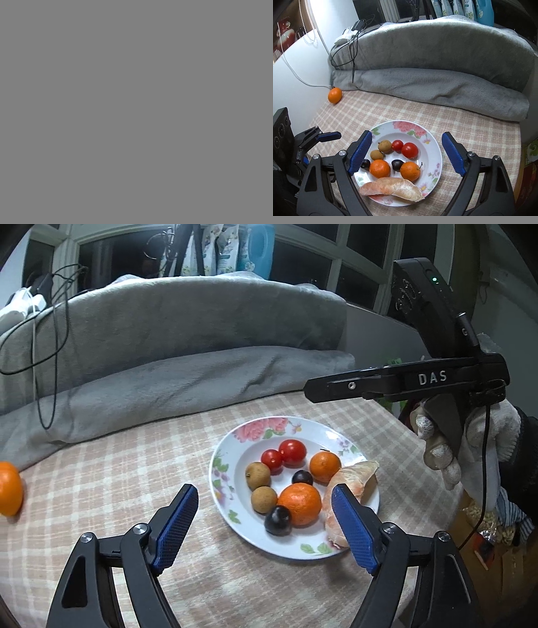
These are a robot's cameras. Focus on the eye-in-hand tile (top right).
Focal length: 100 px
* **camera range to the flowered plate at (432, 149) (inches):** 6.6
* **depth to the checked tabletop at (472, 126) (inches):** 7.8
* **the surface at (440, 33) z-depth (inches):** 6.7
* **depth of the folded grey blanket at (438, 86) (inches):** 9.5
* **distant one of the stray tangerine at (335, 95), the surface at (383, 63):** stray tangerine at (335, 95)
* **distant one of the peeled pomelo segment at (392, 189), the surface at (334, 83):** surface at (334, 83)
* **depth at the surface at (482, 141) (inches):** 6.6
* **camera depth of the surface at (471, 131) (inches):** 7.6
